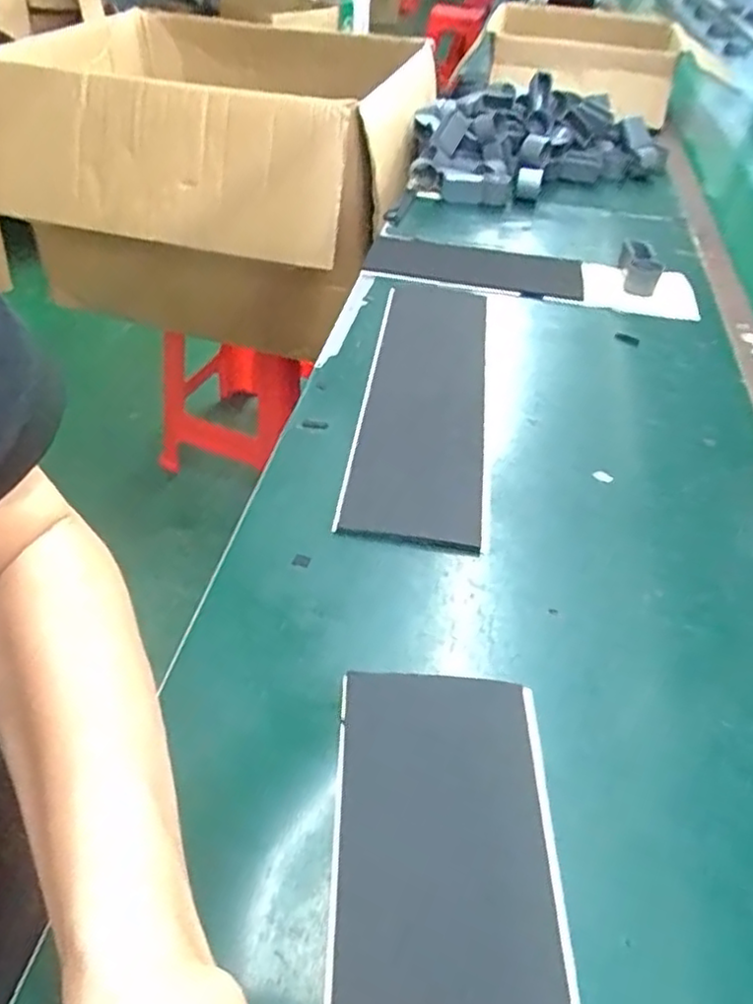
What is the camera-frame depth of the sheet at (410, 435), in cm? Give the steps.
Edge pixels: (445, 287), (406, 541)
True span across the line of sight ~ 23.2 cm
Span in pixels = sqrt((445 - 406)**2 + (541 - 287)**2) = 257 px
Focal length ~ 690 px
Depth = focal length * true span / span in pixels = 690 * 23.2 / 257 = 62.3 cm
